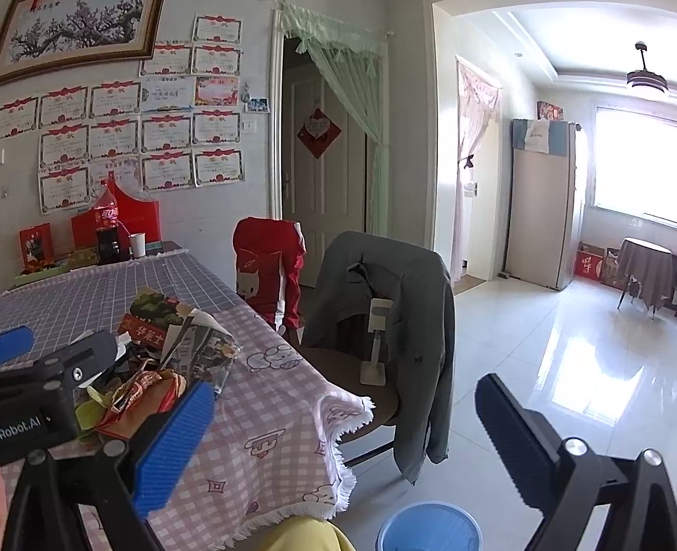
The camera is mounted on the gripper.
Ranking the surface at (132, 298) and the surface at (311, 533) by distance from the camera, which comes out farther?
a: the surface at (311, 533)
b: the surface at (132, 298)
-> b
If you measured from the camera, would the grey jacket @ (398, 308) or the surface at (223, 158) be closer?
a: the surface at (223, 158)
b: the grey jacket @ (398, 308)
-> b
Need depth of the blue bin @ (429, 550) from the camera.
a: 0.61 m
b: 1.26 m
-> a
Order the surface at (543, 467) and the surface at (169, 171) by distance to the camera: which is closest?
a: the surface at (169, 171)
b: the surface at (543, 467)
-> b
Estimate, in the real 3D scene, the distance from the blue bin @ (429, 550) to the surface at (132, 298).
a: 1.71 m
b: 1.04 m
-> b
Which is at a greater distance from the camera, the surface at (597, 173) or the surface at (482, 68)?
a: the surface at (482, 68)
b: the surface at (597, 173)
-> b
